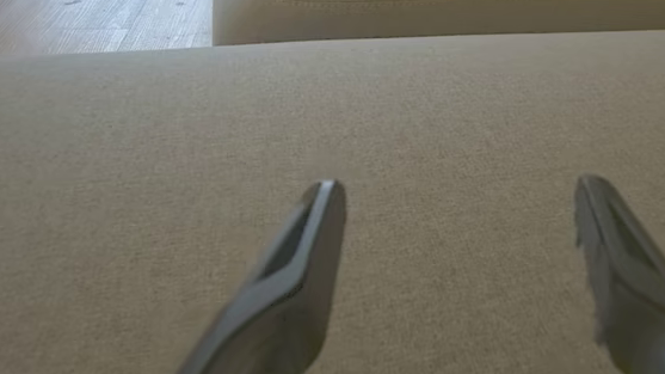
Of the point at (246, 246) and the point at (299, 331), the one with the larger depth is the point at (246, 246).
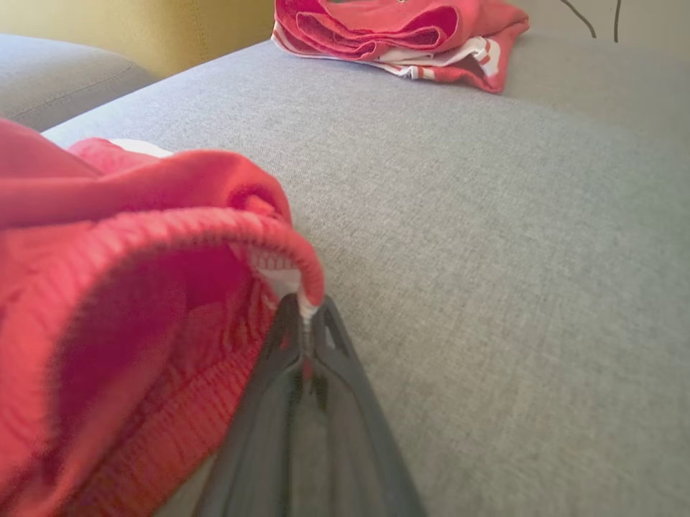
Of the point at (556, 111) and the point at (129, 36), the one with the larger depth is the point at (129, 36).
